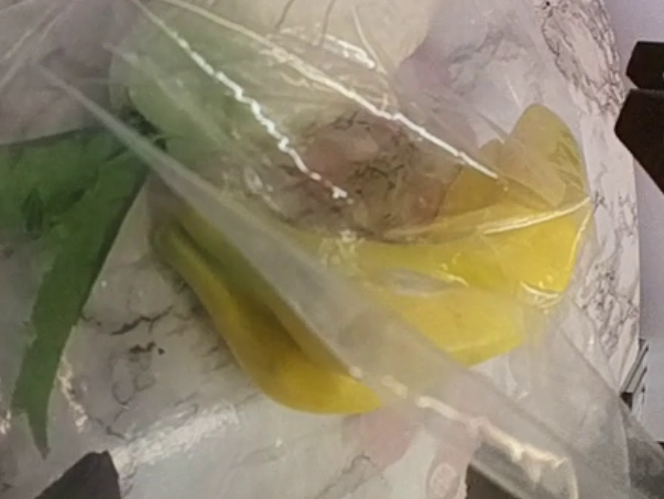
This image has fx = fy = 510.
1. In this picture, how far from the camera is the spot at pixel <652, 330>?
about 567 millimeters
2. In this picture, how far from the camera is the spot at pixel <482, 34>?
about 245 millimeters
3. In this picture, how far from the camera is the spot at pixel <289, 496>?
about 155 millimeters
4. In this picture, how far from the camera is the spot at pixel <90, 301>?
about 110 millimeters
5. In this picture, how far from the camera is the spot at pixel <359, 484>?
about 179 millimeters
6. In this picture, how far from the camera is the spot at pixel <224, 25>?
about 96 millimeters
